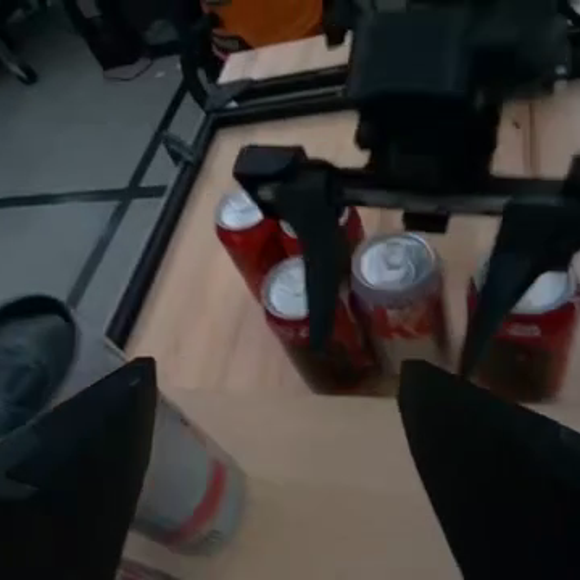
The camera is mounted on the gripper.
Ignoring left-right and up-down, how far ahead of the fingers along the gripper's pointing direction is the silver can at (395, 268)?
For the fingertips to be even with the silver can at (395, 268), the arm must advance 23.8 cm.
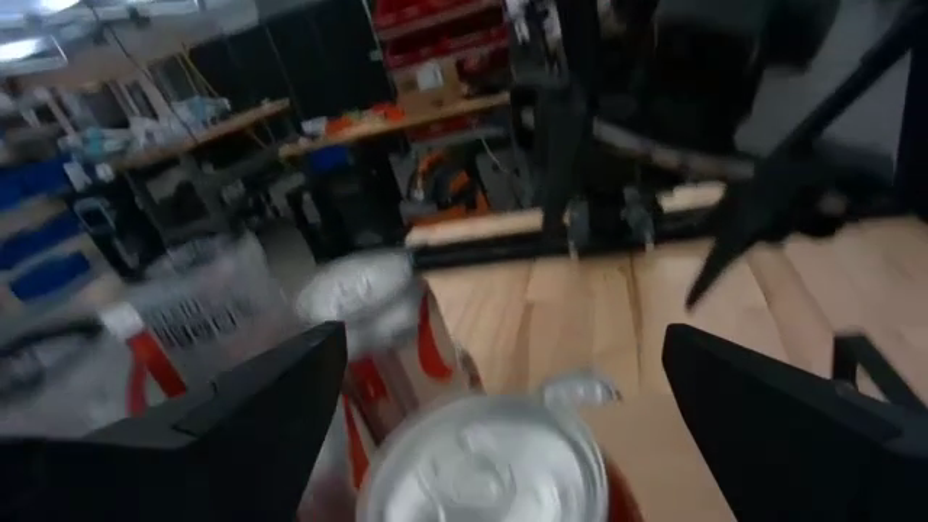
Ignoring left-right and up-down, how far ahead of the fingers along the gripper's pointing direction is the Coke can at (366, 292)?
For the fingertips to be even with the Coke can at (366, 292), the arm must advance 9.2 cm.
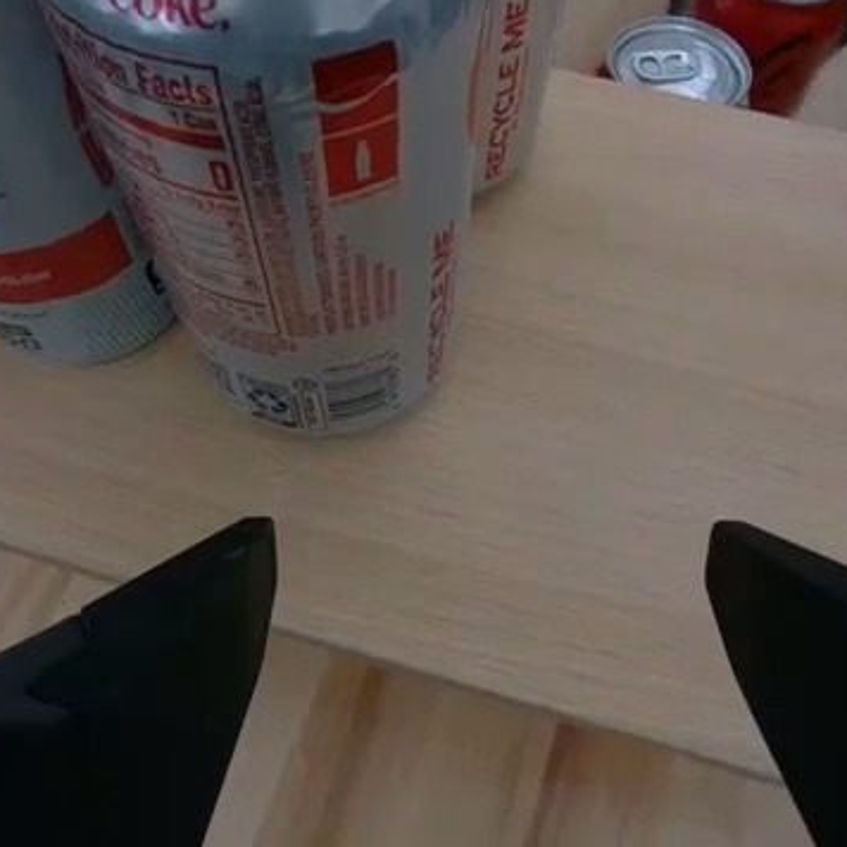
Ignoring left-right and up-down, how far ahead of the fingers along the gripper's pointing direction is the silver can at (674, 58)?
For the fingertips to be even with the silver can at (674, 58), the arm must advance 22.7 cm.
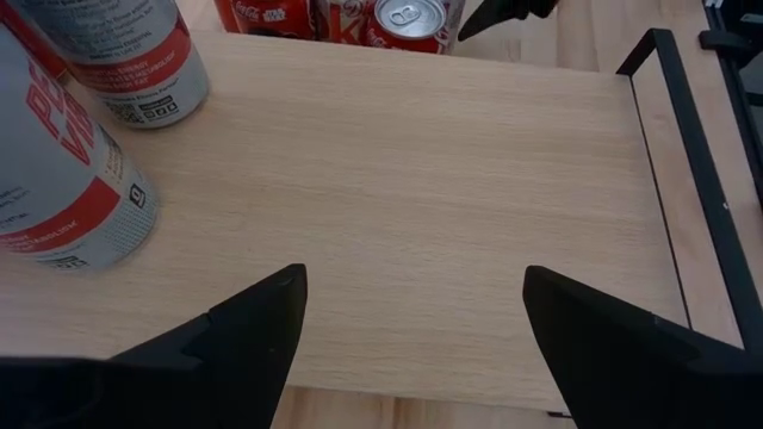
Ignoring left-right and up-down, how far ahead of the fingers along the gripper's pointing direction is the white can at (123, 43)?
For the fingertips to be even with the white can at (123, 43), the arm must advance 7.6 cm.
